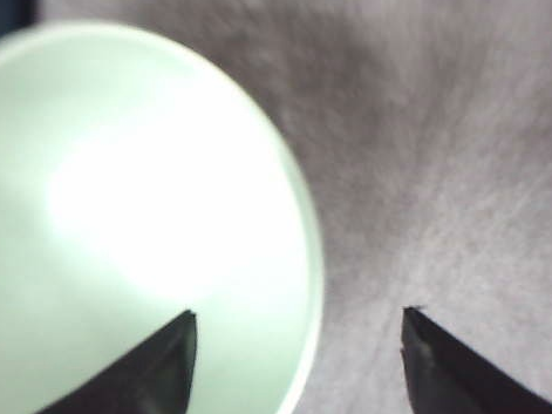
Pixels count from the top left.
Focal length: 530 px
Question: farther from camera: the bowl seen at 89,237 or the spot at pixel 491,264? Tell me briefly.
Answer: The farther one is the bowl seen at 89,237.

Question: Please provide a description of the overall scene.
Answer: A pale green, bowl-like round dish with a bright glare on its surface occupies the left side of the view, resting on a mottled grey-brown surface. Two dark gripper fingers extend into view from the bottom edge, and a small dark area is visible in the upper left corner. The image is somewhat blurred.

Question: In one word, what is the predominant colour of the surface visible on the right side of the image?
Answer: Grey

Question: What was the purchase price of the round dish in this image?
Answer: The purchase price cannot be determined from the image.

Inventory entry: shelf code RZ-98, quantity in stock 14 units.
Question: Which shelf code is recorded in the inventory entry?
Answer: Shelf code RZ-98

